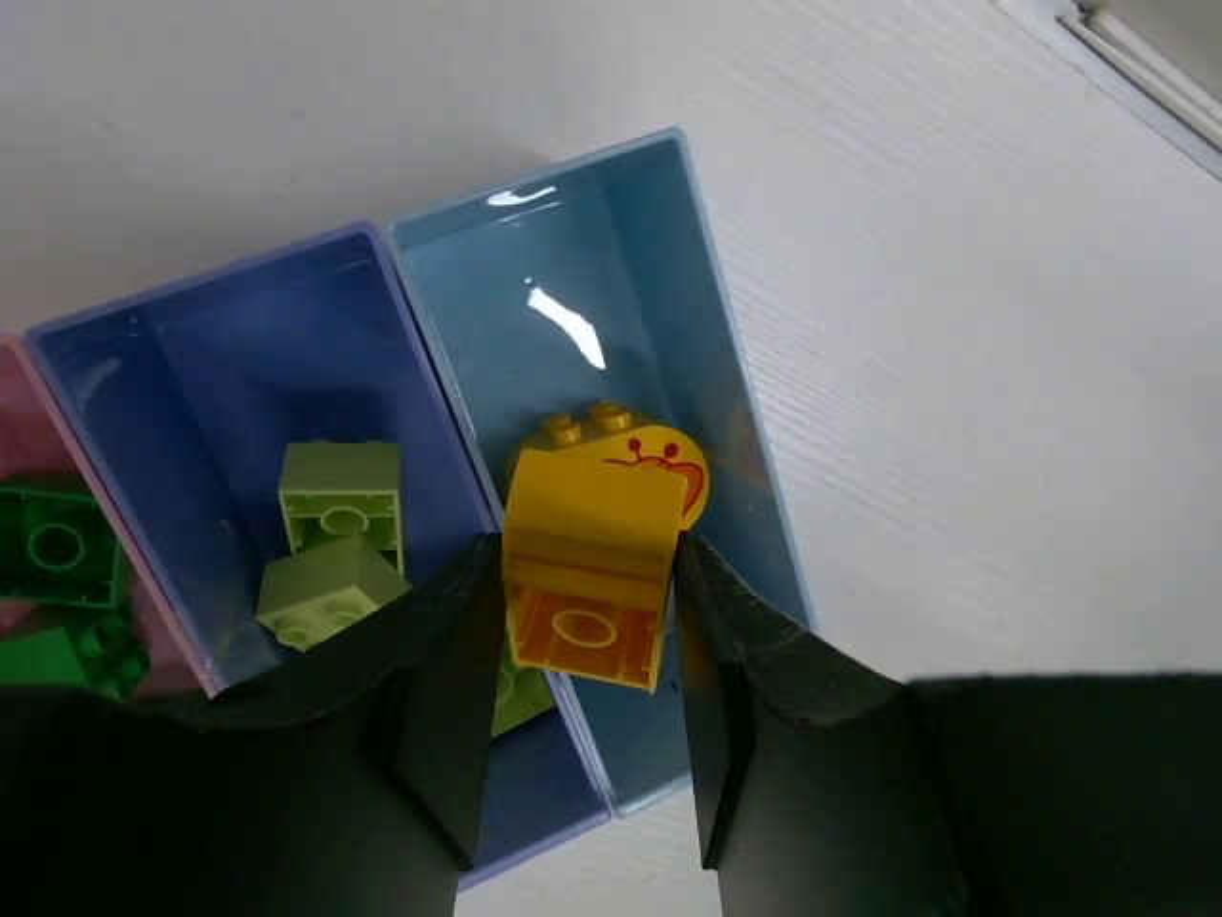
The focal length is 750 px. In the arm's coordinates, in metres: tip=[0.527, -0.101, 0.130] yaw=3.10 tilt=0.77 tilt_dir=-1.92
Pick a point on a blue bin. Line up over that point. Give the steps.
Blue bin: pixel (566, 291)
Spot straight below the gripper: (587, 550)
Gap right in the picture ≈ 0.020 m (measured in the arm's xy plane; from this camera angle, the point appears left of the landing spot)
Gap up in the picture ≈ 0.058 m
Picture right, in the arm's axes = (cos(yaw), sin(yaw)) = (cos(3.10), sin(3.10)) = (-0.999, 0.042)
Picture up, in the arm's axes = (-sin(yaw), cos(yaw)) = (-0.042, -0.999)
Move = gap right × picture right + gap up × picture up = 0.020 × (-0.999, 0.042) + 0.058 × (-0.042, -0.999) = (-0.022, -0.057) m
Goal = tip + move = (0.527, -0.101) + (-0.022, -0.057) = (0.505, -0.158) m
Length of the move = √((-0.022)² + (-0.057)²) = 0.061 m
Lined up to begin with (within 0.02 m)? 0.061 ≥ 0.02, so no
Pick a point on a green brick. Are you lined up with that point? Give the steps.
Green brick: pixel (337, 486)
Spot straight below the gripper: (587, 550)
Gap right in the picture ≈ -0.052 m
Gap up in the picture ≈ 0.003 m
Picture right, in the arm's axes = (cos(yaw), sin(yaw)) = (cos(3.10), sin(3.10)) = (-0.999, 0.042)
Picture up, in the arm's axes = (-sin(yaw), cos(yaw)) = (-0.042, -0.999)
Move = gap right × picture right + gap up × picture up = -0.052 × (-0.999, 0.042) + 0.003 × (-0.042, -0.999) = (0.052, -0.005) m
Goal = tip + move = (0.527, -0.101) + (0.052, -0.005) = (0.579, -0.106) m
Length of the move = √(0.052² + (-0.005)²) = 0.052 m
Lined up (within 0.02 m)? 0.052 ≥ 0.02, so no
